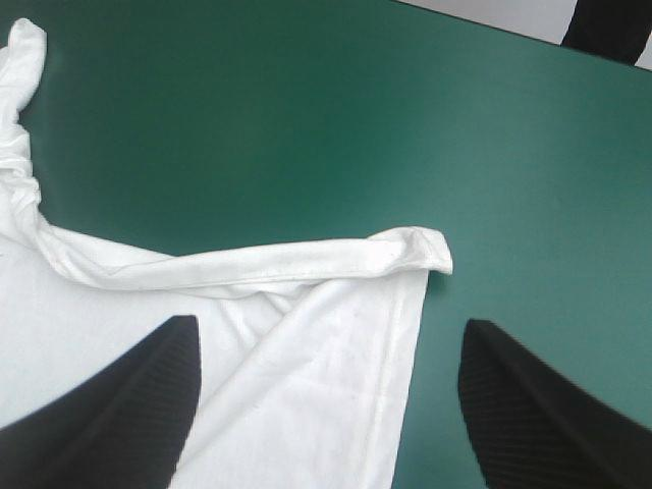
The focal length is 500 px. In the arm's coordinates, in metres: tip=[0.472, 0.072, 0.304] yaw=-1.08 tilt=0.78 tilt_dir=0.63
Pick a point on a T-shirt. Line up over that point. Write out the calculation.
T-shirt: at (307, 387)
Spot straight below the gripper: (371, 408)
Offset right in the image ≈ -0.043 m
Offset up in the image ≈ 0.013 m
Image right, in the arm's axes = (cos(yaw), sin(yaw)) = (cos(-1.08), sin(-1.08)) = (0.471, -0.882)
Image up, in the arm's axes = (-sin(yaw), cos(yaw)) = (0.882, 0.471)
Move = offset right · image right + offset up · image up = -0.043 · (0.471, -0.882) + 0.013 · (0.882, 0.471) = (-0.009, 0.044) m
Goal = tip + move = (0.472, 0.072) + (-0.009, 0.044) = (0.463, 0.116) m
Distance to move = √((-0.009)² + 0.044²) = 0.045 m
Lined up before moving (within 0.02 m)? 0.045 ≥ 0.02, so no
